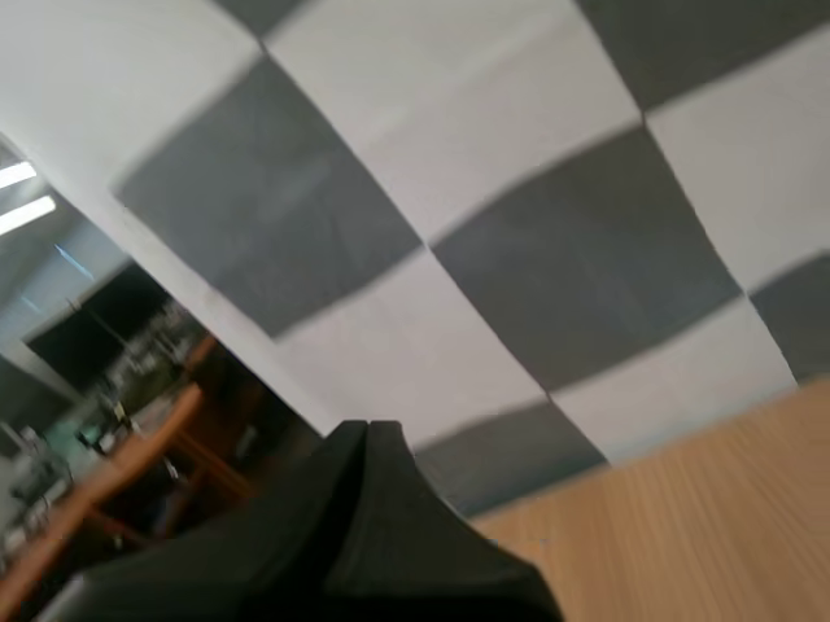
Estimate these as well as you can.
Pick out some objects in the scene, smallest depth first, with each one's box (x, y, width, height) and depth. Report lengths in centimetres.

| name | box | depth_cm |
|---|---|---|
| wooden desk | [475, 380, 355, 242] | 33.0 |
| checkered calibration board | [0, 0, 830, 513] | 33.5 |
| wooden desk | [0, 384, 252, 237] | 179.3 |
| black monitor | [0, 356, 71, 103] | 210.7 |
| fluorescent ceiling light | [0, 196, 56, 40] | 260.2 |

